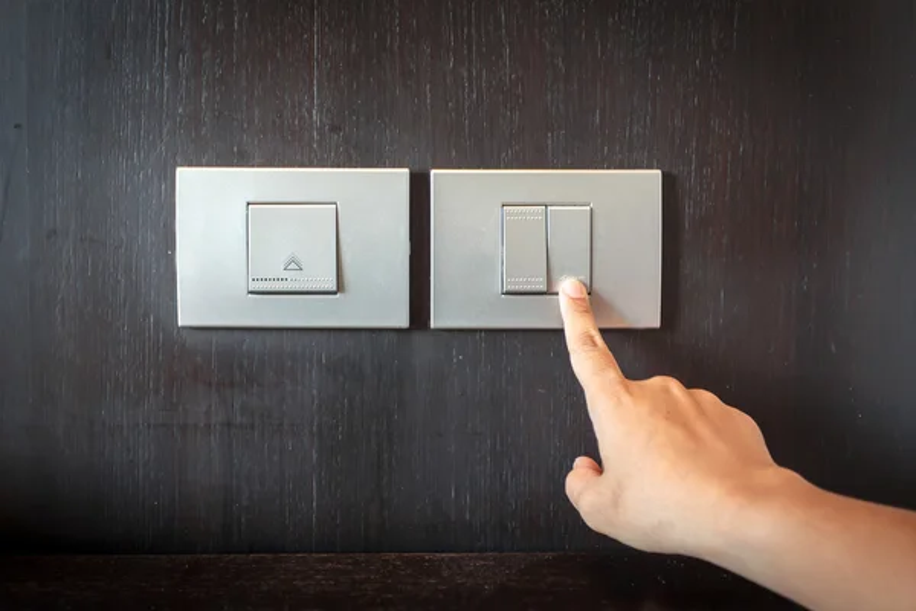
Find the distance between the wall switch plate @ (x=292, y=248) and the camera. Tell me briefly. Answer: Around 0.407 metres.
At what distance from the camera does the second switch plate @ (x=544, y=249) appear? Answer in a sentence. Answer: The camera is 0.408 metres from the second switch plate @ (x=544, y=249).
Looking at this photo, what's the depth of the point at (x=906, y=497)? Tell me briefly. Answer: 0.427 metres.
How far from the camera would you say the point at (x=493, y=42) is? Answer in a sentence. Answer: The camera is 0.419 metres from the point at (x=493, y=42).
